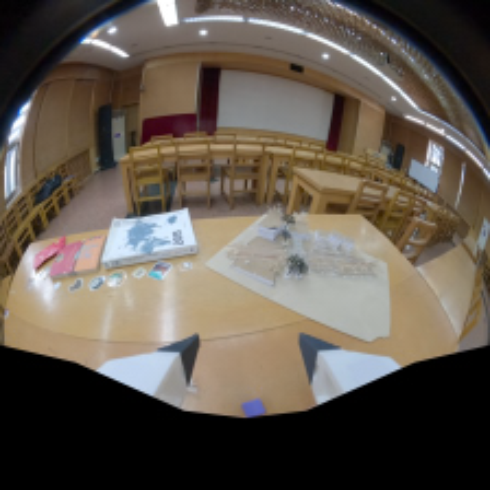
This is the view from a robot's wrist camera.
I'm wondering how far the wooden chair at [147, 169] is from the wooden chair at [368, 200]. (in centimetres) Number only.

224.4

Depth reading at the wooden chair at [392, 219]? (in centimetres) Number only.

148.7

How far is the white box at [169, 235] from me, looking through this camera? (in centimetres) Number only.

52.5

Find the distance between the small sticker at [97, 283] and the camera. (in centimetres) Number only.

38.6

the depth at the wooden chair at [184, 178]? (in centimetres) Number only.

209.7

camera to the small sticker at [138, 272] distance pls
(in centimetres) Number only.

43.9

